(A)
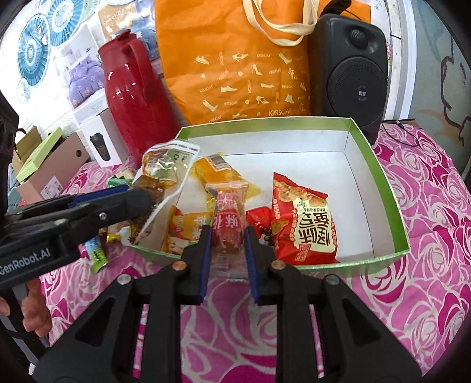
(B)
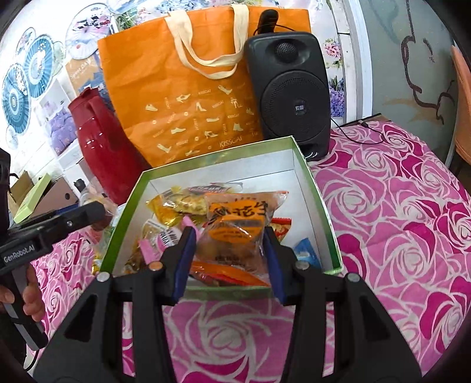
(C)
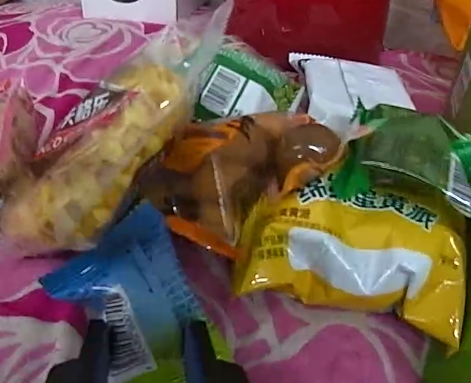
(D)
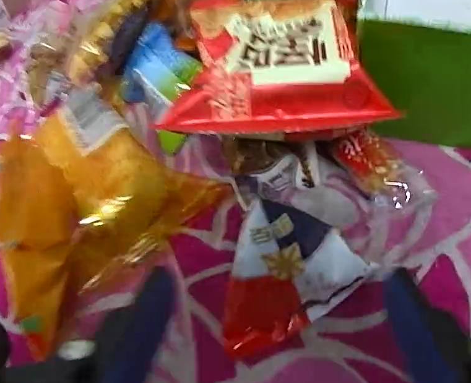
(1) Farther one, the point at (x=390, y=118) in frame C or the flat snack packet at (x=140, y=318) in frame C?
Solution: The point at (x=390, y=118) in frame C.
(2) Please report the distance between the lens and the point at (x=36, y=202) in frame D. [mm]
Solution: About 120 millimeters.
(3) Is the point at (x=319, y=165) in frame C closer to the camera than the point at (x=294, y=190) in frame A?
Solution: Yes.
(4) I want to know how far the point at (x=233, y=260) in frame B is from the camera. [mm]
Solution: About 107 millimeters.
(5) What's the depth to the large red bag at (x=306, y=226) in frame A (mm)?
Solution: About 158 millimeters.
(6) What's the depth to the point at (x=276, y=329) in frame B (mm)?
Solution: About 138 millimeters.
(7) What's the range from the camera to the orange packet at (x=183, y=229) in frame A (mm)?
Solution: About 205 millimeters.
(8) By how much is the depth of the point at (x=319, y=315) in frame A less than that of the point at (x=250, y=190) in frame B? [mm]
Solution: 243 millimeters.
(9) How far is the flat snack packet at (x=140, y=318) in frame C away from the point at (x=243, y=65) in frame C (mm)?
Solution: About 137 millimeters.
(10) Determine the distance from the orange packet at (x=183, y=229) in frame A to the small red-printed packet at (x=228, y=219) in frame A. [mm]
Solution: About 110 millimeters.
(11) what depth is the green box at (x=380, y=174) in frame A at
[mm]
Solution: About 148 millimeters.
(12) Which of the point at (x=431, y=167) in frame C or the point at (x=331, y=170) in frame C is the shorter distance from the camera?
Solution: The point at (x=431, y=167) in frame C.
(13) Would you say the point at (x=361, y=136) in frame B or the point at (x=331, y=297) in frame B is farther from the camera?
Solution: The point at (x=361, y=136) in frame B.
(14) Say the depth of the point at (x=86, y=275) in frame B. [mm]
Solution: About 242 millimeters.
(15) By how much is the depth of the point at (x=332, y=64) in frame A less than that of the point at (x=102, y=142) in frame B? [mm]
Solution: 134 millimeters.
